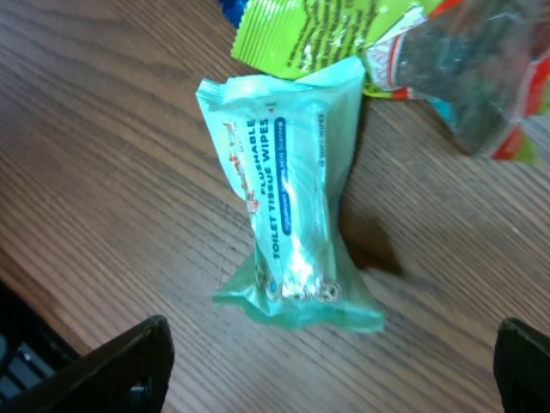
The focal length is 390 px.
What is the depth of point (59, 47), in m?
0.231
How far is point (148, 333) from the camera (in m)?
0.084
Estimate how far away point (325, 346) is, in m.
0.222
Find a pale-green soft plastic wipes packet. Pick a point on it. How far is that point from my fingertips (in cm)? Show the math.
Where the fingertips would meet: pixel (330, 338), depth ≈ 9.5 cm
Pale-green soft plastic wipes packet: pixel (282, 123), depth ≈ 15.7 cm
Ahead = object depth − fingertip depth = 15.7 − 9.5 = 6.2 cm
Right of the fingertips ≈ -1.9 cm
Down from the fingertips ≈ -6.4 cm
Total distance = √(ahead² + right² + down²) = √(6.2² + (-1.9)² + (-6.4)²) = 9.1 cm
